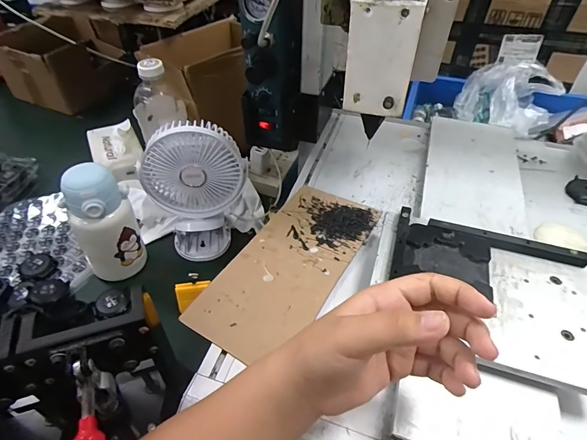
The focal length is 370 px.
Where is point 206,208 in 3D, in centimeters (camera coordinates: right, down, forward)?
(-14.6, -1.9, 61.0)

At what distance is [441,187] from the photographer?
1.576ft

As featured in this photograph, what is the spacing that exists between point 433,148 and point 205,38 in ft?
1.591

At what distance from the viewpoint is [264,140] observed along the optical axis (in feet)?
1.967

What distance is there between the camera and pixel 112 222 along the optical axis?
494 millimetres

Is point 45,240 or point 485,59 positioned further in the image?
point 485,59

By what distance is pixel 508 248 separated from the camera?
0.375 m

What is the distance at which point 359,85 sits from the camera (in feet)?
1.078

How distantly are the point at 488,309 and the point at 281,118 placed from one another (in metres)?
0.422

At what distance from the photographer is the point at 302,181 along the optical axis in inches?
20.71

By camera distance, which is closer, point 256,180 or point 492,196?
point 492,196

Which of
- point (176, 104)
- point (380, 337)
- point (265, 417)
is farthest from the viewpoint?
point (176, 104)

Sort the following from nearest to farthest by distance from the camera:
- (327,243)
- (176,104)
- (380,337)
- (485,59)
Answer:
(380,337)
(327,243)
(176,104)
(485,59)

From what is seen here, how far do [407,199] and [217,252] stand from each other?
12.55 inches

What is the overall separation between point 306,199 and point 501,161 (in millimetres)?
279

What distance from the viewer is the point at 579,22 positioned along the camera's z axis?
75.8 cm

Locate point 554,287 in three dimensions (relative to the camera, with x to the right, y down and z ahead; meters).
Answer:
(0.244, 0.064, 0.352)

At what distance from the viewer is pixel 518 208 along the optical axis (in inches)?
17.81

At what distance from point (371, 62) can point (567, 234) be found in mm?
326

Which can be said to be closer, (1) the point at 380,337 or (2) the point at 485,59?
(1) the point at 380,337

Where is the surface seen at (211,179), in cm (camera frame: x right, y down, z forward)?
(-12.7, -6.2, 56.3)

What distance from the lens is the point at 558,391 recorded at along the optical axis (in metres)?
0.316

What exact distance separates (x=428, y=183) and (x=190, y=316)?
0.339 meters
